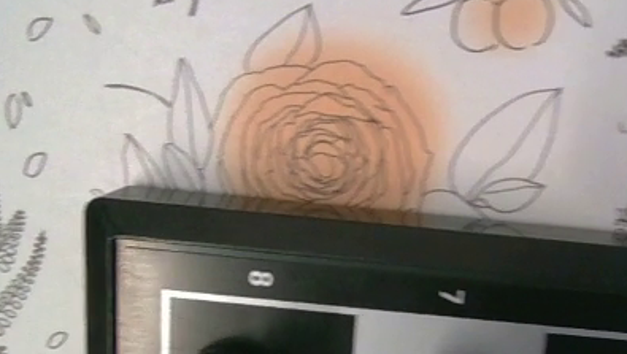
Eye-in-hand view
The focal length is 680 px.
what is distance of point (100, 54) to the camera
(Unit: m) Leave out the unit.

0.134

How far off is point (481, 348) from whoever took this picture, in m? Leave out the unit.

0.109

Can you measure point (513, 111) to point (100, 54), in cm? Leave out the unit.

7.5

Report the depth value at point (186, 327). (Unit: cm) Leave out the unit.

11.9

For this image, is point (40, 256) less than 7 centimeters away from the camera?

No.

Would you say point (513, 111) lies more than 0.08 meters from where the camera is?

Yes.

